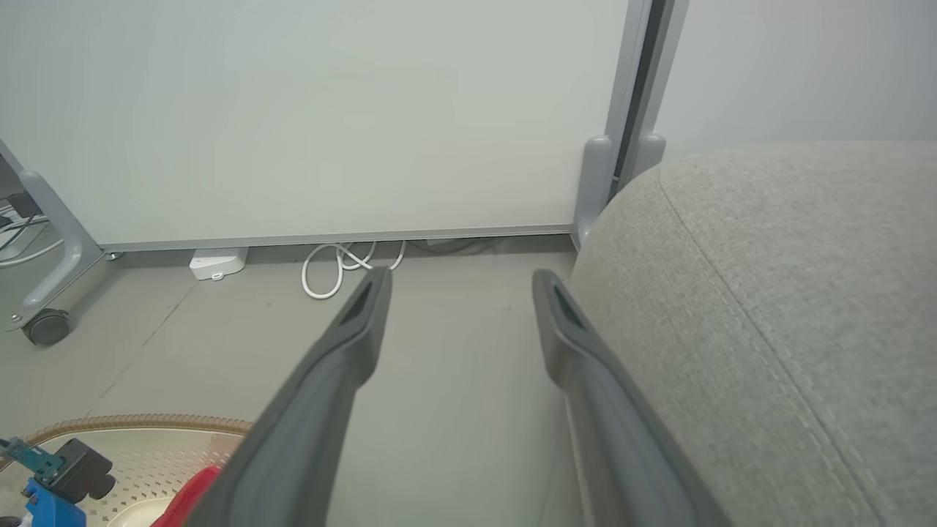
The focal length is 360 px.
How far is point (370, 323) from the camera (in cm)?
8.5
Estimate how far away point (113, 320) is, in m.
0.613
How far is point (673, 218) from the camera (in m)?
0.215
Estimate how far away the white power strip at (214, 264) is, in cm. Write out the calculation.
Physical span ≈ 10.0 cm
Edges: (189, 265), (244, 263)
Apparent span = sqrt((244 - 189)^2 + (265 - 263)^2) = 55 px
Depth = focal length * physical span / apparent span = 360 * 10.0 / 55 = 65.5 cm
